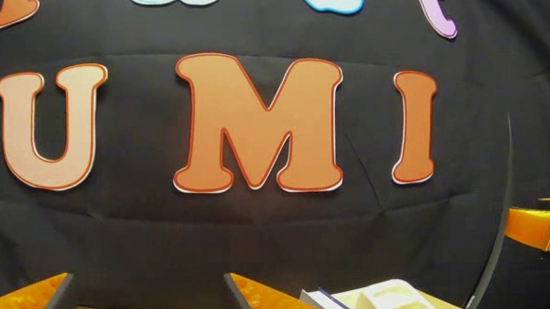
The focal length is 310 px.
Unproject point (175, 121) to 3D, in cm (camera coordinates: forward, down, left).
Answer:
(63.0, -8.3, 21.5)

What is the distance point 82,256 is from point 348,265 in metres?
0.686

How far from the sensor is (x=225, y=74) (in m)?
0.655

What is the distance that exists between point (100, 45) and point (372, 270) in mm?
1000

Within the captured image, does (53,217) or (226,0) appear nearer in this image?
(53,217)

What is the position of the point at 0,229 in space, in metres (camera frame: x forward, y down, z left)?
(0.514, 0.243, 0.668)

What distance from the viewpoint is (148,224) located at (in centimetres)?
61.4

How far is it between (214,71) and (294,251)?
51.7 centimetres

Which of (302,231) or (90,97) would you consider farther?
(302,231)

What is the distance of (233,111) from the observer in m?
0.657

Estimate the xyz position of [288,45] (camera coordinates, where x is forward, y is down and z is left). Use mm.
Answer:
(737, -306, -52)

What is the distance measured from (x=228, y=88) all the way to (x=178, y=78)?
117 mm

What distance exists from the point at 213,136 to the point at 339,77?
380 millimetres

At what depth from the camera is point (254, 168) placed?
669 mm

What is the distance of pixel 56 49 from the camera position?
1.844ft

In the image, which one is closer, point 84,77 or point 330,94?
point 84,77

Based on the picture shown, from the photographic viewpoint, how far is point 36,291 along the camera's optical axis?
87mm

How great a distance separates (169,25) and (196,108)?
25.3cm

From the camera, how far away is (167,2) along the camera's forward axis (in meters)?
0.648

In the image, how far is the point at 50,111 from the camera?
0.560 metres

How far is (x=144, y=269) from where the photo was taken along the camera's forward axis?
61.9cm
